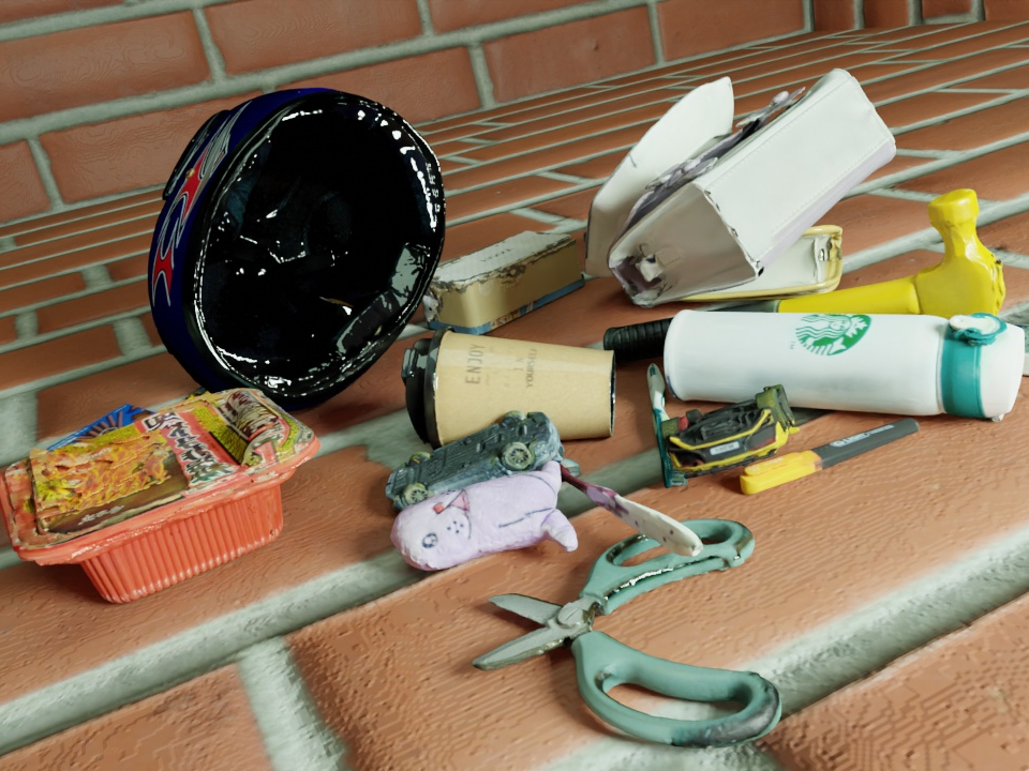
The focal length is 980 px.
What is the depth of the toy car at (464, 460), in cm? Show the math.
Opposite edges: (385, 486), (559, 434)
Actual size across the view ≈ 11.9 cm
Apparent size = sqrt((559 - 385)^2 + (486 - 434)^2) = 182 px
Distance = focal length * actual size / apparent size = 980 * 11.9 / 182 = 64.1 cm
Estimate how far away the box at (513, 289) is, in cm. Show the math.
Opposite edges: (425, 315), (579, 254)
Actual size across the view ≈ 17.2 cm
Apparent size = sqrt((579 - 425)^2 + (315 - 254)^2) = 166 px
Distance = focal length * actual size / apparent size = 980 * 17.2 / 166 = 101.5 cm
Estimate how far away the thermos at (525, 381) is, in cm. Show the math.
Opposite edges: (404, 389), (614, 389)
Actual size across the view ≈ 14.9 cm
Apparent size = 614 - 404 = 210 px
Distance = focal length * actual size / apparent size = 980 * 14.9 / 210 = 69.5 cm
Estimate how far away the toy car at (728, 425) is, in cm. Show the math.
Opposite edges: (667, 453), (793, 414)
Actual size across the view ≈ 8.0 cm
Apparent size = sqrt((793 - 667)^2 + (453 - 414)^2) = 132 px
Distance = focal length * actual size / apparent size = 980 * 8.0 / 132 = 59.4 cm
